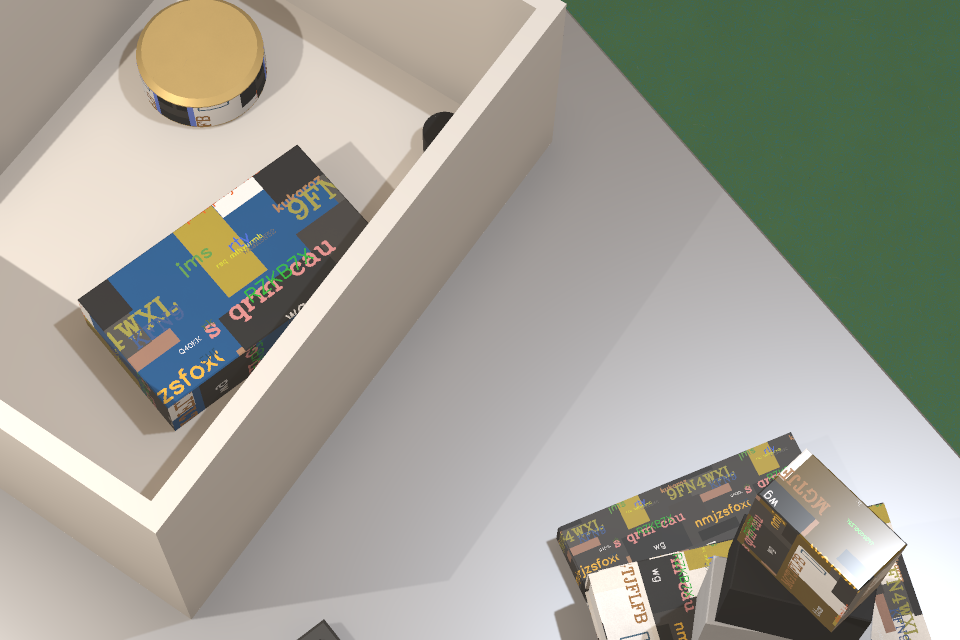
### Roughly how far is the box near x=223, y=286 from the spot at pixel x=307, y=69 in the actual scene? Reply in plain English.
Looks like 0.19 m.

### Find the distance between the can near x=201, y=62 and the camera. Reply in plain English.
I'd estimate 1.34 m.

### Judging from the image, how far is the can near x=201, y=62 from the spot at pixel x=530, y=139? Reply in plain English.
Best guess: 0.23 m.

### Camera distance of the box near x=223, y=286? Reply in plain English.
It's 1.27 m away.

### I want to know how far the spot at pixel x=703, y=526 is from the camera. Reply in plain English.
About 1.23 m.

